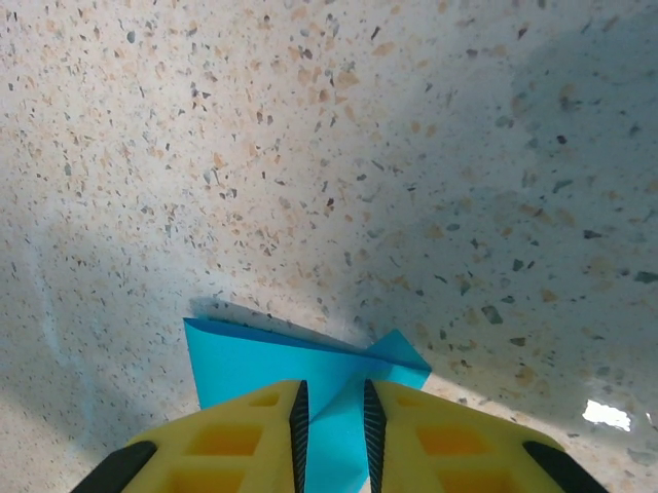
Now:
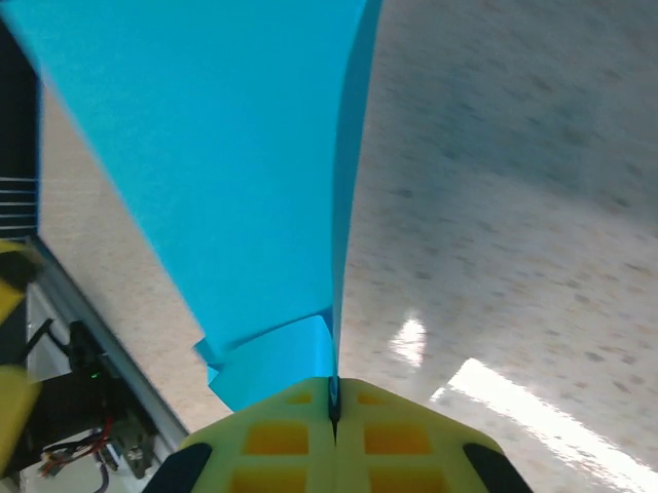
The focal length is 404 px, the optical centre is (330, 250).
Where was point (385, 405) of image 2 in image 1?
on the gripper
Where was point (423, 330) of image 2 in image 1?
out of view
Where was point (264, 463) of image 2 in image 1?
on the gripper
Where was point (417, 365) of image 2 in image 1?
out of view
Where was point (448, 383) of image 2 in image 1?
out of view
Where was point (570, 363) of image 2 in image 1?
out of view
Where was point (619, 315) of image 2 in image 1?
out of view
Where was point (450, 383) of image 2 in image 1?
out of view
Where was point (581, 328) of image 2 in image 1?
out of view
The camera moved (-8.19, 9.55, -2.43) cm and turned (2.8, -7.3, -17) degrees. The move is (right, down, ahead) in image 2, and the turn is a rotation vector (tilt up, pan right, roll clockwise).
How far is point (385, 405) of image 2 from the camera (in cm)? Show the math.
Match in image 1: it moves with the camera, so can't triangulate
Estimated depth: about 7.5 cm
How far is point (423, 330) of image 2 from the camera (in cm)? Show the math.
Match in image 1: out of view, so can't triangulate
Estimated depth: about 18.5 cm
